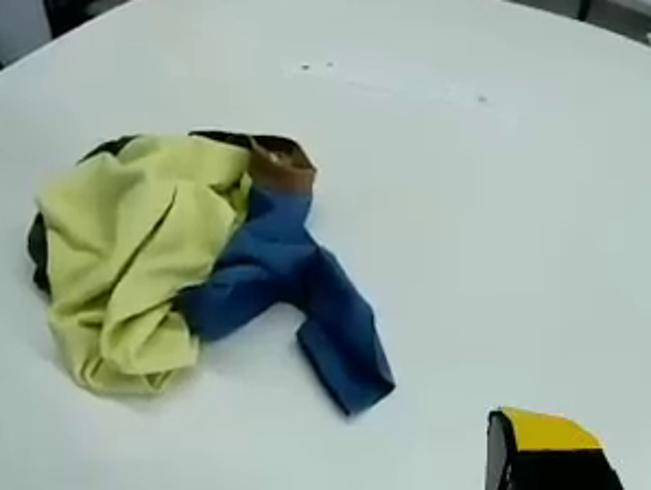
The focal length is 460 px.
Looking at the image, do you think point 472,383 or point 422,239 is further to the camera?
point 422,239

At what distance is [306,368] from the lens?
10.71 inches

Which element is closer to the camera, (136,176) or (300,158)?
(136,176)

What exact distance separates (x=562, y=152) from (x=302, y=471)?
42.1cm

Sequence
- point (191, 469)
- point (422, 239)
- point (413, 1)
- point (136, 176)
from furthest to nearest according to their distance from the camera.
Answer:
point (413, 1)
point (422, 239)
point (136, 176)
point (191, 469)

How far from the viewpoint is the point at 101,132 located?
439 mm

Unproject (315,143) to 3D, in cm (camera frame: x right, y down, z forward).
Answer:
(-0.8, -9.7, 43.9)

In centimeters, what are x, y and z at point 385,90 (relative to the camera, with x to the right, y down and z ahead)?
(7.7, -17.9, 52.7)

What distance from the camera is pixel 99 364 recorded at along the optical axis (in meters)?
0.243

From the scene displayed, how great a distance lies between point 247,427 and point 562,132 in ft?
1.558

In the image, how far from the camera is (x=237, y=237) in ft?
0.911

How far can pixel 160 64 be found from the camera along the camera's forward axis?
0.566 metres

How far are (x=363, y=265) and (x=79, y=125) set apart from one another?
353 millimetres

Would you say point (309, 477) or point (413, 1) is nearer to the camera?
point (309, 477)

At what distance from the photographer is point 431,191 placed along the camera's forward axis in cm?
39.7

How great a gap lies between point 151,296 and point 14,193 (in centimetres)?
23.4

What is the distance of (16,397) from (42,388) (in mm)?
19

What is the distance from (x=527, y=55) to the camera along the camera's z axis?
666 mm

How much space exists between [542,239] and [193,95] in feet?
1.328

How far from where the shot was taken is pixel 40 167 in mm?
391

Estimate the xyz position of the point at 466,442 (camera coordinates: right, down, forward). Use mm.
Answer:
(87, 113, 242)

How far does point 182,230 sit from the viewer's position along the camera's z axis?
0.274 meters

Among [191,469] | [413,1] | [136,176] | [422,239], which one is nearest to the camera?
[191,469]
